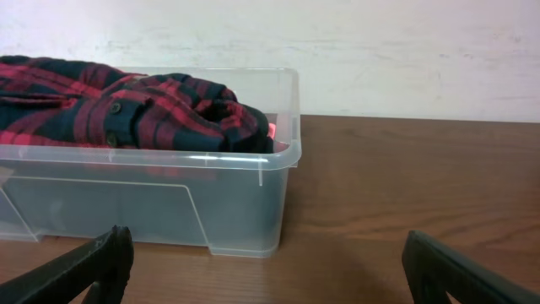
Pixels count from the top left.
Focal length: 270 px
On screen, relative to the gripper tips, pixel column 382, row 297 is lower.
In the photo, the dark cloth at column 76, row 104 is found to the left of the gripper.
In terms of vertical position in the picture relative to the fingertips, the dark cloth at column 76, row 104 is further up.
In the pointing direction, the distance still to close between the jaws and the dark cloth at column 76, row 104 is 15.0 cm.
